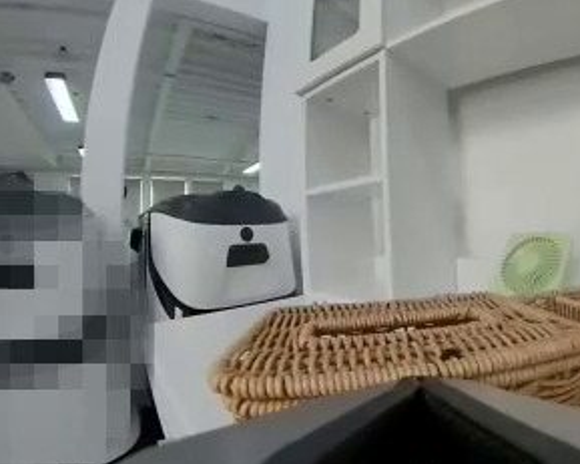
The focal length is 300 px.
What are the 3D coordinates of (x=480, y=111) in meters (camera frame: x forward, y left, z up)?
(0.597, -0.441, 0.302)

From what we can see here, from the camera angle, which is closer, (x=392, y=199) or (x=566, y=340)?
(x=566, y=340)

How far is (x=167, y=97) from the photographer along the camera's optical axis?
3.411 meters

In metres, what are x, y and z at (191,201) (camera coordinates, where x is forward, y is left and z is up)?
(1.158, 0.359, 0.106)

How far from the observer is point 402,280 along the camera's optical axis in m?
0.537

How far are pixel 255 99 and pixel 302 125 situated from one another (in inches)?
118.72

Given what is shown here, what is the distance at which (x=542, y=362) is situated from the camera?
0.092 m

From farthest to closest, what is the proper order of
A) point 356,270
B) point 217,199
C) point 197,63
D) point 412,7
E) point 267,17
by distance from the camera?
point 197,63 → point 267,17 → point 217,199 → point 356,270 → point 412,7

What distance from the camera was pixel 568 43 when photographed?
32.9 cm

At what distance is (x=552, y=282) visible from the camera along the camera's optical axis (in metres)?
0.337

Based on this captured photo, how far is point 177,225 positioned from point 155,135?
404.7 cm

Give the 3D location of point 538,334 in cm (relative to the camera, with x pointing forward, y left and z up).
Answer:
(10.6, -11.2, -5.2)

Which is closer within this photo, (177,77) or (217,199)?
(217,199)

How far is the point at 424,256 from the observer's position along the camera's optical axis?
57.2 cm

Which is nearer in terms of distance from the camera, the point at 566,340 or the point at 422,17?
the point at 566,340

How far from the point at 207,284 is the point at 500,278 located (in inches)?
36.90

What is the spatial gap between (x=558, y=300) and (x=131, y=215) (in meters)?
5.577

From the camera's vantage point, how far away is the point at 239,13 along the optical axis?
1875 mm

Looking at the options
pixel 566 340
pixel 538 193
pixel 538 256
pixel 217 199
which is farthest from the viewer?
pixel 217 199

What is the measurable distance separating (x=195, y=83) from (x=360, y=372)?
11.510ft

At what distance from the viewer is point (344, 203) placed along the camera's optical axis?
2.635 ft

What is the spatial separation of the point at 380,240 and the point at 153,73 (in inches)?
119.08

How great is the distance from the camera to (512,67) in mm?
461
